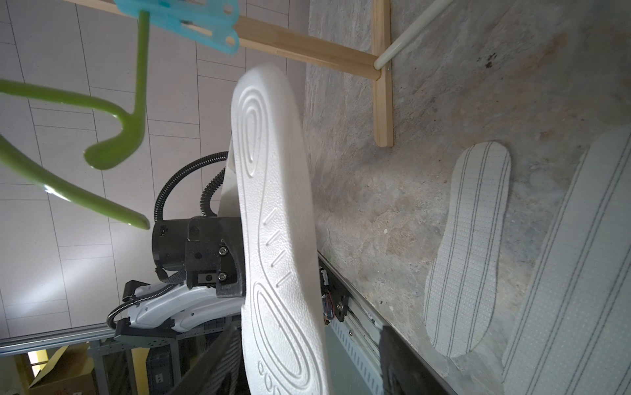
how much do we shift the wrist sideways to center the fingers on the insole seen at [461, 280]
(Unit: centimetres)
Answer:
16.9 centimetres right
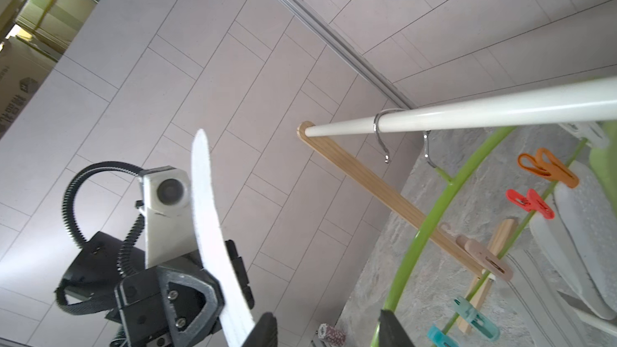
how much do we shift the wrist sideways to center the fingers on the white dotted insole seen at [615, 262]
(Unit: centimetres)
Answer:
32.0 centimetres right
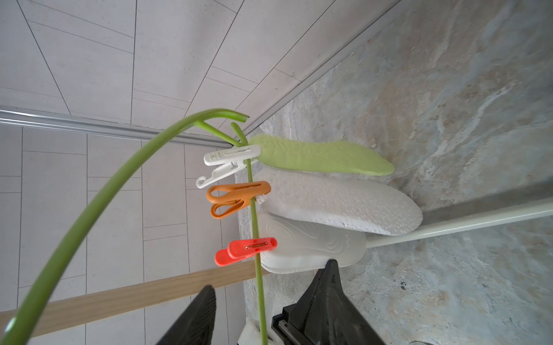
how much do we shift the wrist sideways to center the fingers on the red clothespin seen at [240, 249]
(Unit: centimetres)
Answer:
2.2 centimetres left
